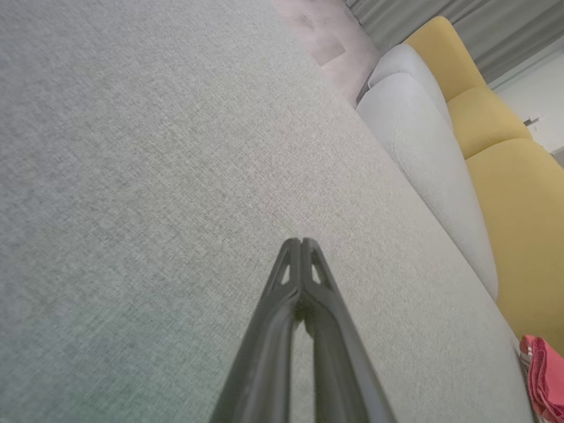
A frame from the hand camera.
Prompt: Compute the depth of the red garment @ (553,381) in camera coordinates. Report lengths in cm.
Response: 37.0 centimeters.

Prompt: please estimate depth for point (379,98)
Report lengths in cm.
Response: 109.4 centimeters.

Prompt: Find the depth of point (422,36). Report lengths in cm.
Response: 234.6 centimeters.

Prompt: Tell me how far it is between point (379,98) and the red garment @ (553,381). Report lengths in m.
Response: 0.994 meters.

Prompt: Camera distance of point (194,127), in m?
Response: 0.177 meters.

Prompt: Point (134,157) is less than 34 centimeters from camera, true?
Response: Yes.

